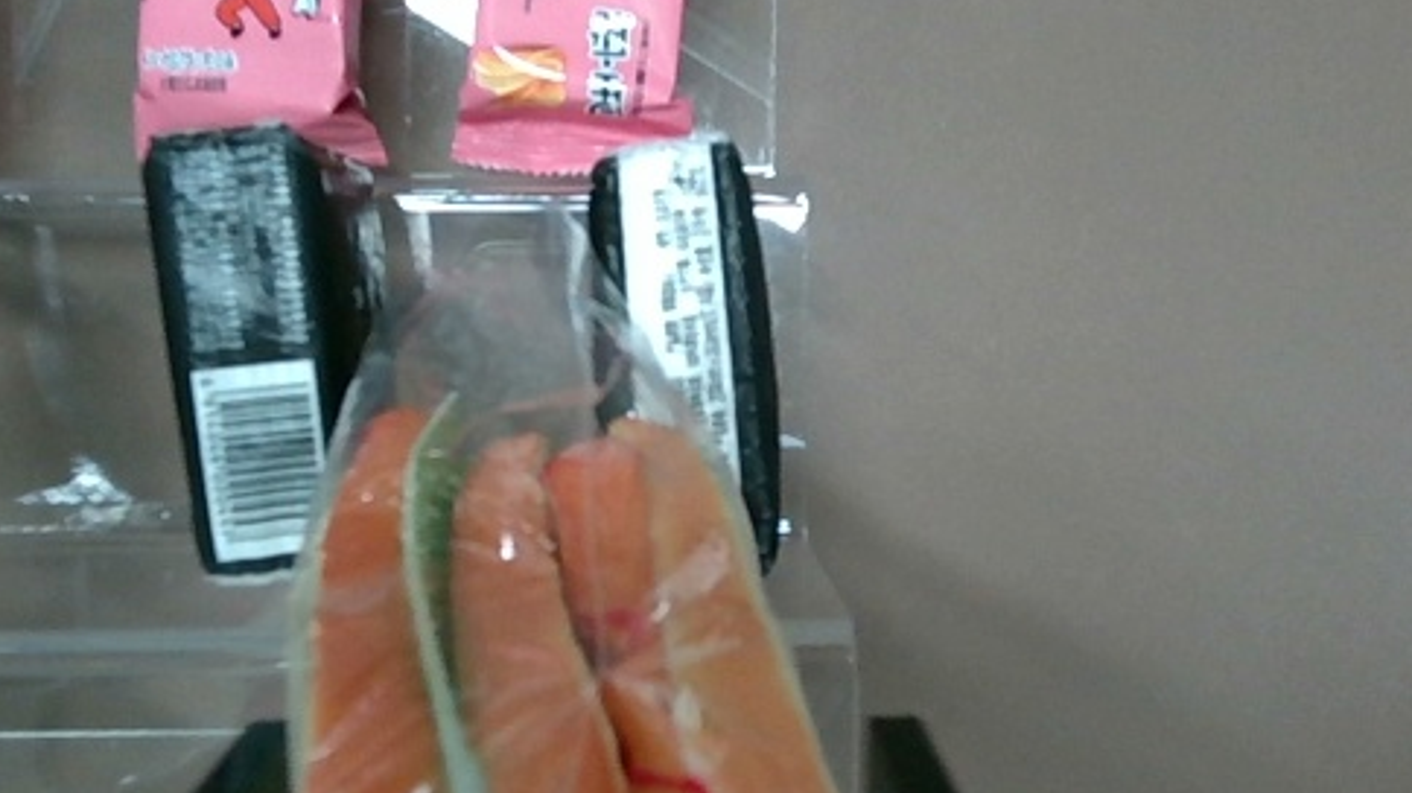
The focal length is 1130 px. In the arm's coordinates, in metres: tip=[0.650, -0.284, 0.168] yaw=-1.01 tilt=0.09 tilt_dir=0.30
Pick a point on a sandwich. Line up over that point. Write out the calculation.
Sandwich: pixel (549, 739)
Going straight down, the gripper lands at: (623, 516)
Error right in the picture ≈ -0.001 m
Error up in the picture ≈ 0.021 m (measured parallel to the ground, though from here the point appears below the landing spot)
Picture right, in the arm's axes = (cos(yaw), sin(yaw)) = (cos(-1.01), sin(-1.01)) = (0.532, -0.847)
Picture up, in the arm's axes = (-sin(yaw), cos(yaw)) = (0.847, 0.532)
Move = error right * picture right + error up * picture up = -0.001 * (0.532, -0.847) + 0.021 * (0.847, 0.532) = (0.017, 0.012) m
New position = tip + move = (0.650, -0.284) + (0.017, 0.012) = (0.667, -0.272) m
Distance to move = sqrt(0.017^2 + 0.012^2) = 0.021 m
Lined up before moving (within 0.02 m)? 0.021 >= 0.02, so no
